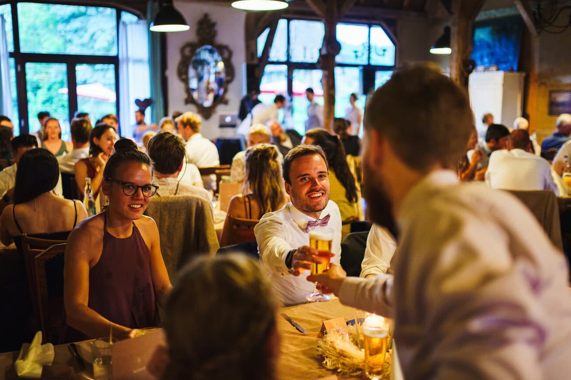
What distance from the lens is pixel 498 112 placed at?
40.3ft

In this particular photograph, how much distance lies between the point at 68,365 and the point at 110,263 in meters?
0.60

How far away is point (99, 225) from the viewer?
2.10 m

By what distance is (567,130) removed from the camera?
7898mm

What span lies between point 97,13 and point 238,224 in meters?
9.34

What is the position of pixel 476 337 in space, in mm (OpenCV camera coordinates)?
(239, 184, 657)

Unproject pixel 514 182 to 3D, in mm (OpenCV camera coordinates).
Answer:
(2259, -71, 5200)

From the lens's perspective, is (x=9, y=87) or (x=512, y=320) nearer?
(x=512, y=320)

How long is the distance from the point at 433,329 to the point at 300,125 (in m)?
13.3

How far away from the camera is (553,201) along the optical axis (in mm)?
4444

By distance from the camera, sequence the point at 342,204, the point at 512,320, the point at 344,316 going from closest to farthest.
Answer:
the point at 512,320, the point at 344,316, the point at 342,204

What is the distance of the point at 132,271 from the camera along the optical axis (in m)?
2.15

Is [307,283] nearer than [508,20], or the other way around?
[307,283]

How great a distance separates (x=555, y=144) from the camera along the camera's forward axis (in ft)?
26.5

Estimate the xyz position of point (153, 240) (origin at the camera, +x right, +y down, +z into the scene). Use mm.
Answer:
(-569, 216, 2281)

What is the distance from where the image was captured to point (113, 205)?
213cm

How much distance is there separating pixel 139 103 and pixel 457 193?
10.5 meters

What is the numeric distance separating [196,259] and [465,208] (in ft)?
1.30

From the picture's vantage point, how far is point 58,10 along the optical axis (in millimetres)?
10568

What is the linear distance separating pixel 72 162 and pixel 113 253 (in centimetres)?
356

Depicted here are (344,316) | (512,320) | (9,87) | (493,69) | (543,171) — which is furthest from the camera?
(493,69)

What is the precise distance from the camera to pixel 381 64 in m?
14.7

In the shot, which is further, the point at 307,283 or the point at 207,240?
the point at 207,240
